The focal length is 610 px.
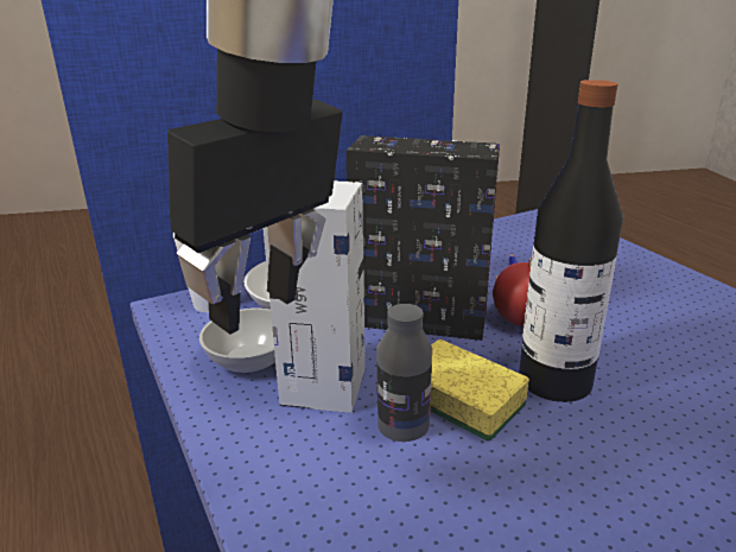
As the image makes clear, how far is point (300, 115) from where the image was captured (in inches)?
13.26

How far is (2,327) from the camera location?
2.542 metres

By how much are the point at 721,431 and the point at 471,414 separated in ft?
0.771

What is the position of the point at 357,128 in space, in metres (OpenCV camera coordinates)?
(-0.019, -0.292, 1.205)

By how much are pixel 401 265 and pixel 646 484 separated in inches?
12.64

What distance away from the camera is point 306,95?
0.334 metres

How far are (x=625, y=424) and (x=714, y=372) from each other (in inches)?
5.87

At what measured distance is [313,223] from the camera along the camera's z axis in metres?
0.422

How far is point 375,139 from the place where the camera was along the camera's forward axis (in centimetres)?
66.8

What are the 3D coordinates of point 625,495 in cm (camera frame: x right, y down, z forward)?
(20.9, 17.9, 49.1)

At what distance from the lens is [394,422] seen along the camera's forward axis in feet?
1.787

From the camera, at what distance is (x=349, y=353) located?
1.830 ft

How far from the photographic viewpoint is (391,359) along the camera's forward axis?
518 millimetres

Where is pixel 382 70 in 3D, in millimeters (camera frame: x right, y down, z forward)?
(29, -400, 1179)

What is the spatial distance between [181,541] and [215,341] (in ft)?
3.107

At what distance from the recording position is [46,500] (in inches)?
68.20
